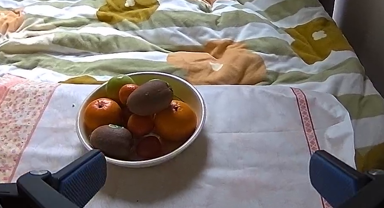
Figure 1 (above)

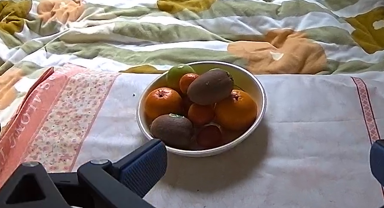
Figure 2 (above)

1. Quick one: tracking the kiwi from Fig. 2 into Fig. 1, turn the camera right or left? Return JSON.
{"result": "left"}
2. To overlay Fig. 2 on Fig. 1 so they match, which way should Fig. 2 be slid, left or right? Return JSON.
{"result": "left"}
